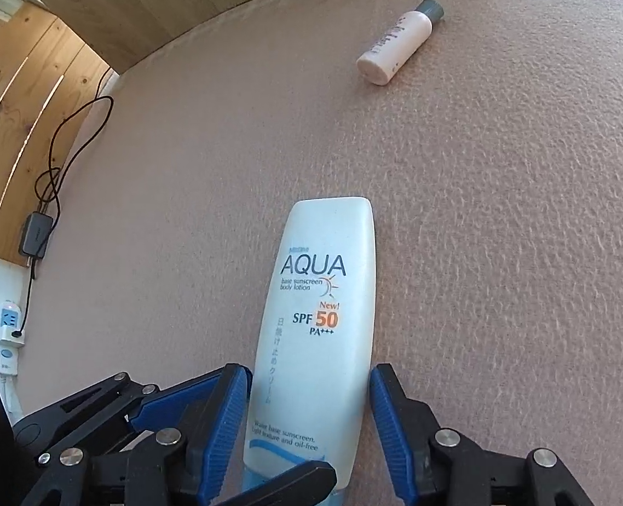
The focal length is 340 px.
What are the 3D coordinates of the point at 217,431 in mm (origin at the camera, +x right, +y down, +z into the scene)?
(-26, 48, 80)

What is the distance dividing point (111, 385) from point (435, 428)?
146 mm

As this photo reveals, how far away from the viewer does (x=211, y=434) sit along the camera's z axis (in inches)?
3.07

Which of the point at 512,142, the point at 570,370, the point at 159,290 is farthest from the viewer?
the point at 159,290

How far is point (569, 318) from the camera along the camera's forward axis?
9.7cm

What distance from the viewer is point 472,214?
0.419 feet

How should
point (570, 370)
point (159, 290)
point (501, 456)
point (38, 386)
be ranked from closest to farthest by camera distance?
point (501, 456), point (570, 370), point (159, 290), point (38, 386)

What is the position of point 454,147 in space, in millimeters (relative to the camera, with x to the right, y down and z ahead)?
(65, -50, 140)

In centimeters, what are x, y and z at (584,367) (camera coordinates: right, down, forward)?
(10.1, 3.8, 8.8)

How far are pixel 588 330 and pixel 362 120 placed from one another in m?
0.146

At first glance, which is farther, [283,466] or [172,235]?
[172,235]

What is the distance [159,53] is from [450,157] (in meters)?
0.451

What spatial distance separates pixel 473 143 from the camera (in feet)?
0.444

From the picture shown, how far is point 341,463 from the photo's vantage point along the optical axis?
0.104 m

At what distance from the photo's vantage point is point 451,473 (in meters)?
0.061

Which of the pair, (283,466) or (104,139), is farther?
(104,139)

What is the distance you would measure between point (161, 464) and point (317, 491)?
4.9 cm

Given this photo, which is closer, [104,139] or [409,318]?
[409,318]

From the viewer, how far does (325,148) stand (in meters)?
0.176

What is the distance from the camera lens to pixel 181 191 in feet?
0.761

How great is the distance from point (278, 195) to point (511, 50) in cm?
15.8

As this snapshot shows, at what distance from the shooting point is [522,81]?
0.130 meters

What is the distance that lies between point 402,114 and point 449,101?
1.01 inches
